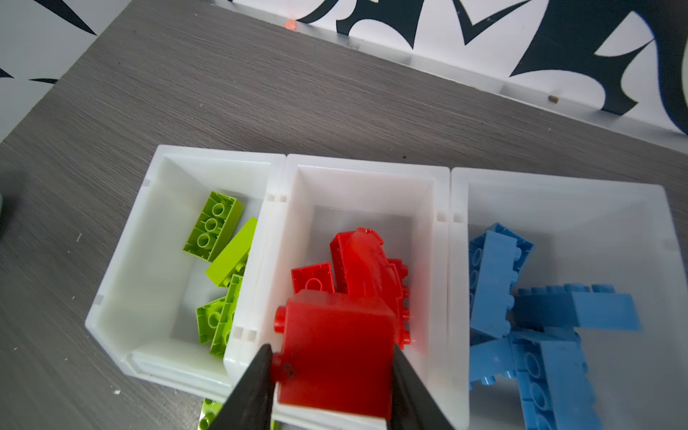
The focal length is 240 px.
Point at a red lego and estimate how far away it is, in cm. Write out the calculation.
Location: (330, 369)
Edges: (282, 348), (392, 358)
Size in the image = √((392 - 282)² + (358 - 348)²) = 110 px
True size ≈ 3.7 cm
Depth = focal length · true size / size in the image = 240 · 3.7 / 110 = 8.1 cm
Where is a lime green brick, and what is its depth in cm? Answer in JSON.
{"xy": [220, 214], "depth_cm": 24.4}
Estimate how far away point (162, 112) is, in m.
0.34
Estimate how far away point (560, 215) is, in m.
0.18
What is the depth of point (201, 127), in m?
0.32
